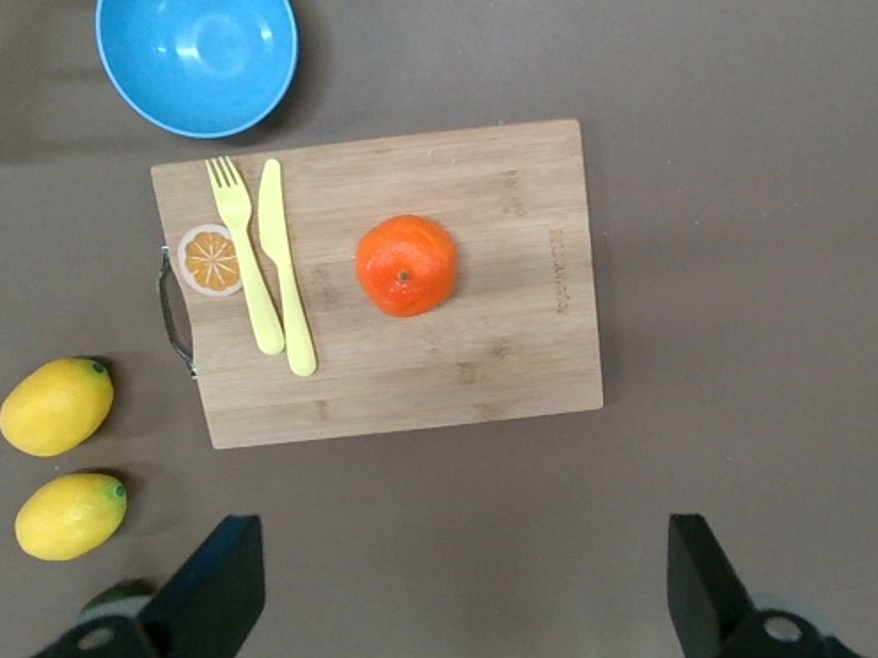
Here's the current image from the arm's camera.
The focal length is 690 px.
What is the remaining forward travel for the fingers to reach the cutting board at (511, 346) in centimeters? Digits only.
39.4

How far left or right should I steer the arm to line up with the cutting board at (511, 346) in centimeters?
right by 1.0

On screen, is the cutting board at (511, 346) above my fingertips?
yes

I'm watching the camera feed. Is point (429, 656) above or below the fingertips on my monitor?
below

